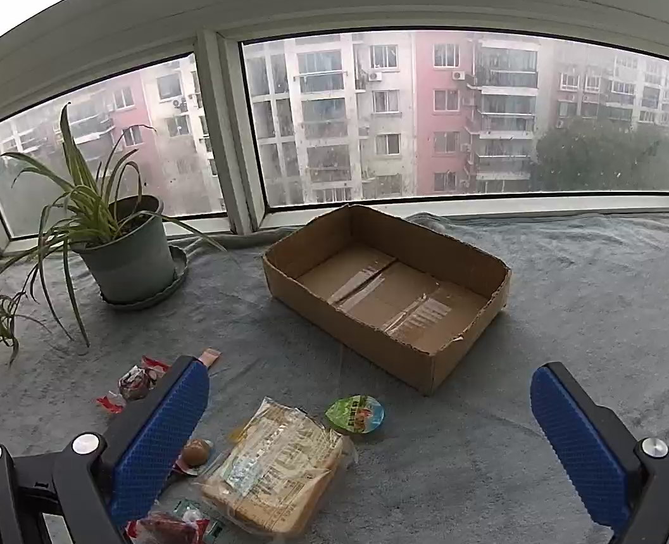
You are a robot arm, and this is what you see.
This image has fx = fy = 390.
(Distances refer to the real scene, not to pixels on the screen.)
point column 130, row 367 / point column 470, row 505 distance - 397 mm
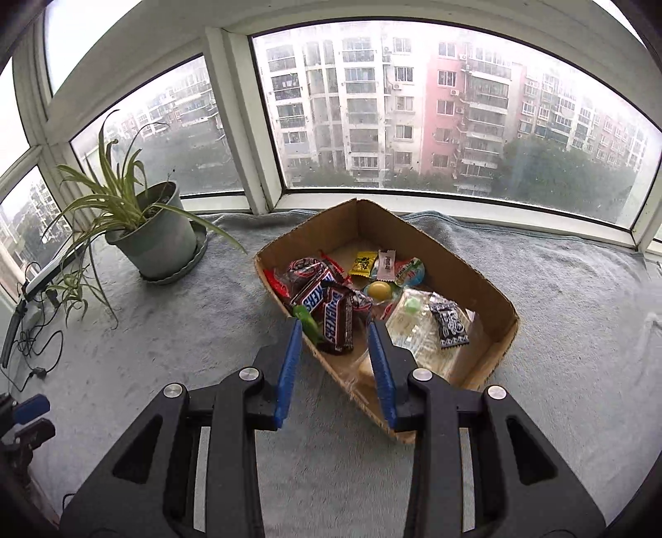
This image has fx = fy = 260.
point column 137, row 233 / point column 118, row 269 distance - 232 mm
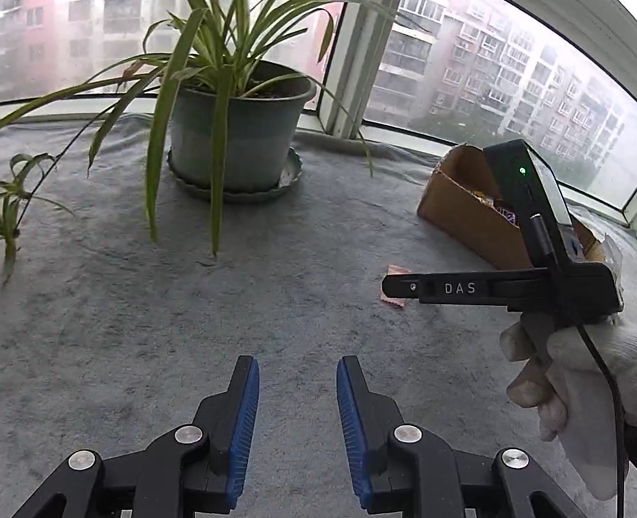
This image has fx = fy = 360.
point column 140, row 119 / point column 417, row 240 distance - 386 mm
